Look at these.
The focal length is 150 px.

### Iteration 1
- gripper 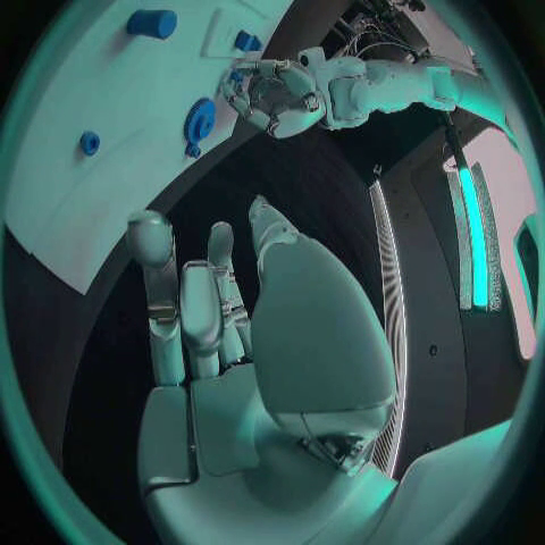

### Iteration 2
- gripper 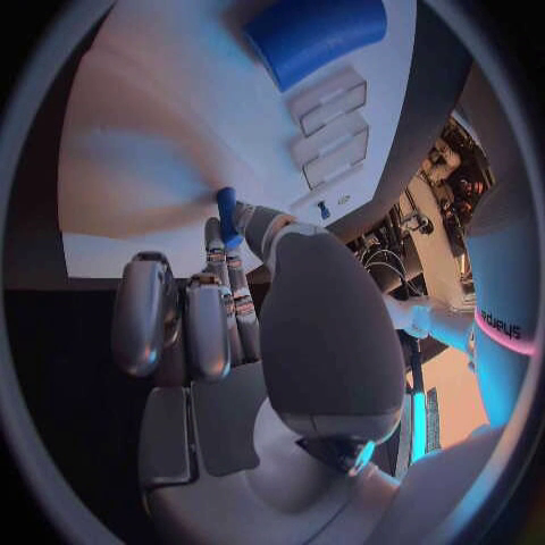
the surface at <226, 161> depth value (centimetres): 11
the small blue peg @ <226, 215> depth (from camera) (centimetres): 12
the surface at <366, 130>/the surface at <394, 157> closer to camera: surface at <366, 130>
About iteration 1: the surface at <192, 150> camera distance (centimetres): 20
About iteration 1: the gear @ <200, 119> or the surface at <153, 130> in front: surface at <153, 130>
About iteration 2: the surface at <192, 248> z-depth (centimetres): 20
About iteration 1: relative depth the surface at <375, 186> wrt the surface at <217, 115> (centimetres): 211
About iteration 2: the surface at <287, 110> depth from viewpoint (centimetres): 9
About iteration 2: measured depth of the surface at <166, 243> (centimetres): 16
